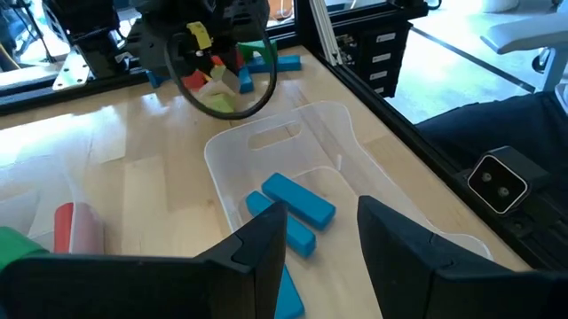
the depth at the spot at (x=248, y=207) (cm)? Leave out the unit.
27.8
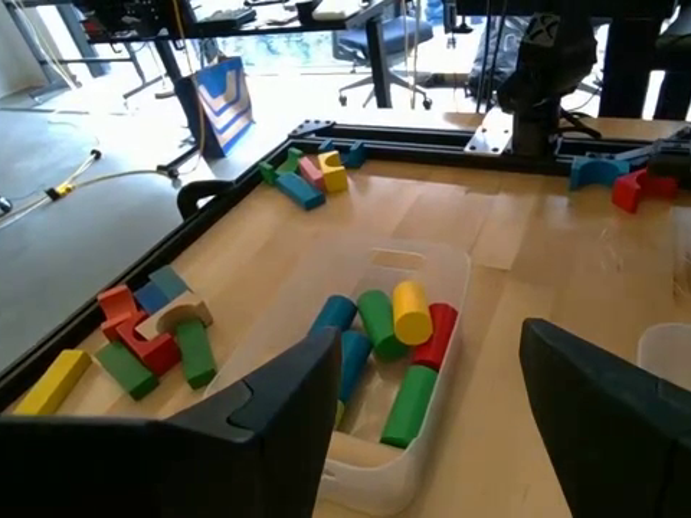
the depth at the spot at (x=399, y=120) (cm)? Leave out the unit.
75.6
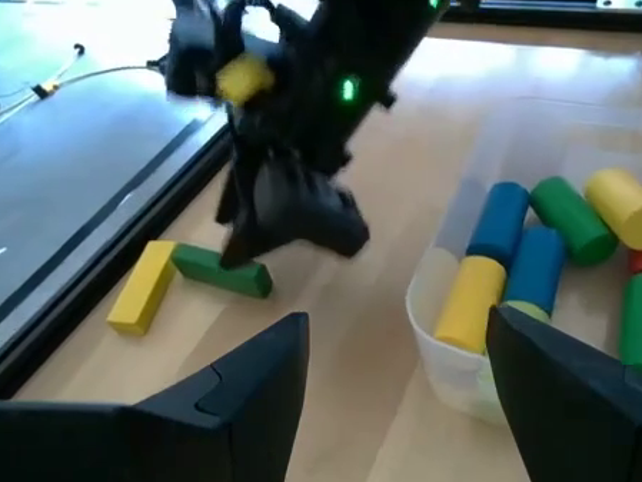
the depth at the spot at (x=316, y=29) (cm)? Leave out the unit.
22.9
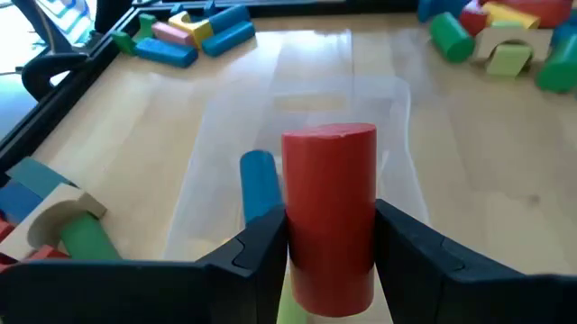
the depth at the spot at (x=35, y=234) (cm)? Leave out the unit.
21.6
